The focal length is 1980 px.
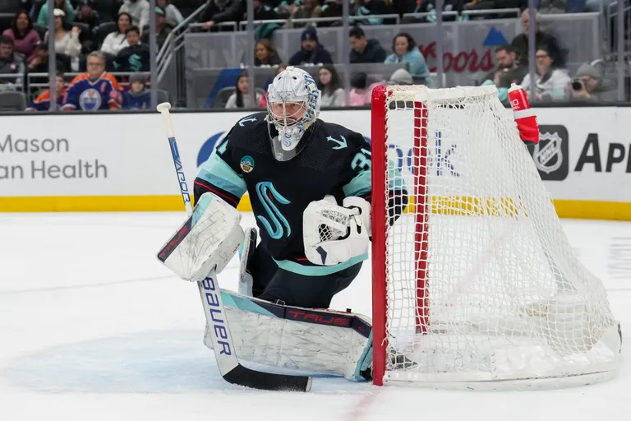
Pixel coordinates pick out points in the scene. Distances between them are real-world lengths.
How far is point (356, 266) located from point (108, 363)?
85 centimetres

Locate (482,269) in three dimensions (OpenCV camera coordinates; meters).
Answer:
(0.49, 0.17, 5.84)

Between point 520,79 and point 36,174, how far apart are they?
393 centimetres

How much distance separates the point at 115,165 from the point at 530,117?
9.99 m

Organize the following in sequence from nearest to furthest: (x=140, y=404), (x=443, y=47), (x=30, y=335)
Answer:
(x=140, y=404), (x=30, y=335), (x=443, y=47)

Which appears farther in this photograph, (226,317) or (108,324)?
(108,324)

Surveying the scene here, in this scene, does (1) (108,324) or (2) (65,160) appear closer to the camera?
(1) (108,324)

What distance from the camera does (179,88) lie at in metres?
15.6

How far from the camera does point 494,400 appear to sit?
529 cm

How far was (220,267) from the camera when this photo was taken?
569 cm

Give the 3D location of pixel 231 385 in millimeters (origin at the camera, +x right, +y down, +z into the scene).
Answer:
(-241, 501, 5672)

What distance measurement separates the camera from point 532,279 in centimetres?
587

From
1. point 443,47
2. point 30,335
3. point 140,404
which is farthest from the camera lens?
point 443,47

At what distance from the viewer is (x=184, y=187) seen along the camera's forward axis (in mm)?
6016

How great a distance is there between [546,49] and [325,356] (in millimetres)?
8716

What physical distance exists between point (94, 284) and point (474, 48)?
5890 mm

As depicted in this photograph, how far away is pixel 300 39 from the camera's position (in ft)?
50.1

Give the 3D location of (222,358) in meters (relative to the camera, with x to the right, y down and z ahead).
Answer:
(-0.27, 0.43, 5.71)

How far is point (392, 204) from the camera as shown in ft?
18.8

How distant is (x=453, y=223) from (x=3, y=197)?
10.1 meters

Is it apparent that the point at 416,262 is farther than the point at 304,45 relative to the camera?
No

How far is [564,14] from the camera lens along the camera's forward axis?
1415 centimetres

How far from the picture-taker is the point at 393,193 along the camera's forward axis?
5.66 m
